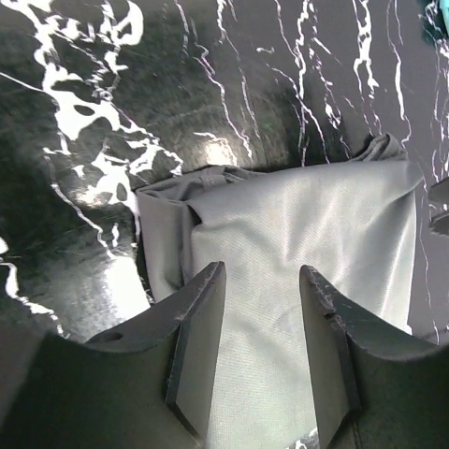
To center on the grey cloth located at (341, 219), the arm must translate right.
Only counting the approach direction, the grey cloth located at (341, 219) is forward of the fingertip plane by 8.6 cm.
